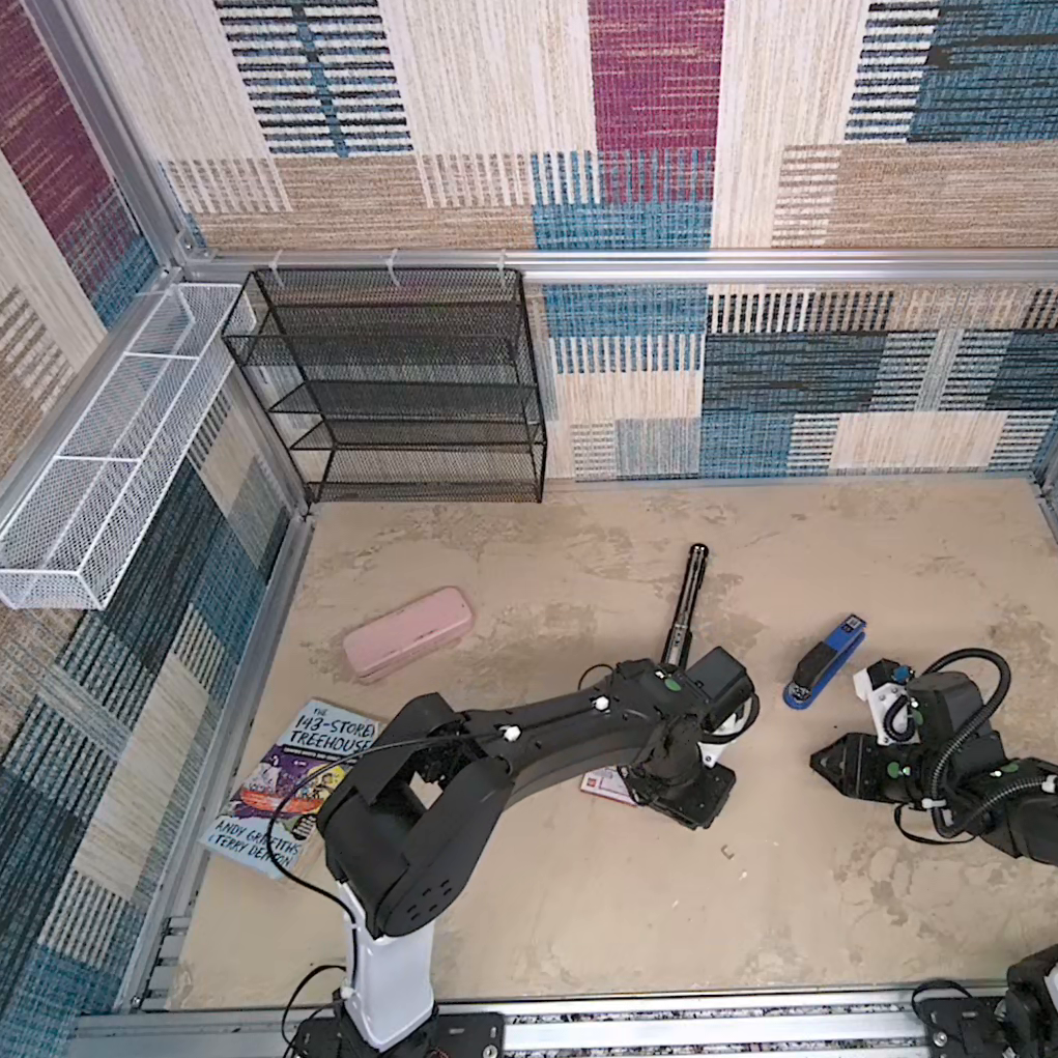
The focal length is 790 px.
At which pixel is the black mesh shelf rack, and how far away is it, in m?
(389, 385), 1.127 m
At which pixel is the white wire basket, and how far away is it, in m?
(74, 530), 0.719 m
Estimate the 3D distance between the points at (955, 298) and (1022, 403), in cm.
23.8
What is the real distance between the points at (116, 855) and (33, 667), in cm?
23.4
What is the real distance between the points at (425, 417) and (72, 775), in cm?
62.5
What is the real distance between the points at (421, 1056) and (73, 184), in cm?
90.0
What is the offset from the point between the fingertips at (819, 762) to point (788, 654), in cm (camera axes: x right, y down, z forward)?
-1.1, -10.7, 14.1
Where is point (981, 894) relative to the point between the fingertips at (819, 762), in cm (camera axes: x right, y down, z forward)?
16.4, 12.9, -5.4
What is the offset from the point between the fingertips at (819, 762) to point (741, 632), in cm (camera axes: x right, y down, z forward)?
-7.0, -13.4, 16.4
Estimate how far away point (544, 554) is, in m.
1.16
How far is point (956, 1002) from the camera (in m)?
0.77
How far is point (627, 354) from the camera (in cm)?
110.6
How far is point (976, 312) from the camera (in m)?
1.07
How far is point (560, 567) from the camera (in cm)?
114.8
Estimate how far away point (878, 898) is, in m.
0.84
